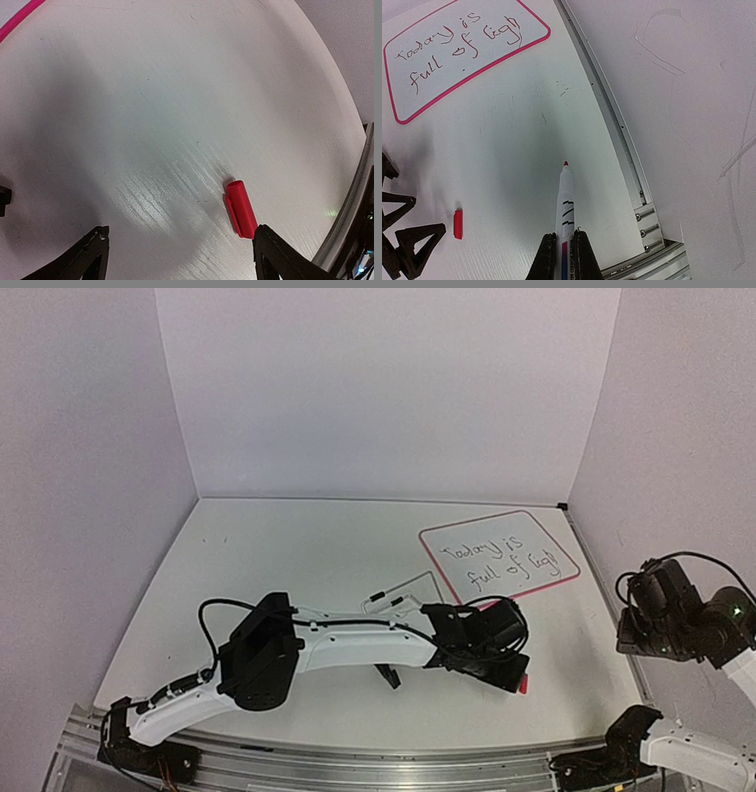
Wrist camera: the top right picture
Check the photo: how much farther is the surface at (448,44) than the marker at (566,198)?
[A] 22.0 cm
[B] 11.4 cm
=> [A]
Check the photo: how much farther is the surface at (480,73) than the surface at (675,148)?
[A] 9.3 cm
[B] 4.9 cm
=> [A]
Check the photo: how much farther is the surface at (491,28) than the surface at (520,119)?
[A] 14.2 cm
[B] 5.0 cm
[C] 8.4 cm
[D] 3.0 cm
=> [B]
